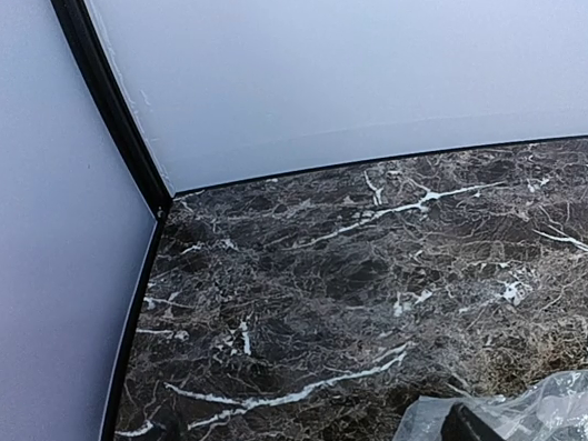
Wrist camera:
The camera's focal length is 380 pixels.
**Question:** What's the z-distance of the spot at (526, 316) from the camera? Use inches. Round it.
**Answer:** 12 in.

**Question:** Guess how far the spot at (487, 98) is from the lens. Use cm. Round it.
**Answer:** 48 cm.

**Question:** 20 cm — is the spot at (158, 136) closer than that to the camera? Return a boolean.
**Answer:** False

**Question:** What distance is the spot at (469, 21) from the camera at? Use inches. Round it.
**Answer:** 16 in.

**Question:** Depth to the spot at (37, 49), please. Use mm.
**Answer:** 339 mm.

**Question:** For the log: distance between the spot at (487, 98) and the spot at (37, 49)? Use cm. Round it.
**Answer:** 58 cm.

